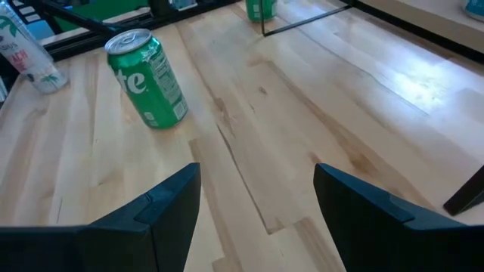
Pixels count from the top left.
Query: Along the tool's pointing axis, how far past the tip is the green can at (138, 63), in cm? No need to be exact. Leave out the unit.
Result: 18
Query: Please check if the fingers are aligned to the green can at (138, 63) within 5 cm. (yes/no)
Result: No.
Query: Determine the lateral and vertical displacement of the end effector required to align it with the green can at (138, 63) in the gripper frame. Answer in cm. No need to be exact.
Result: 12 left and 4 up
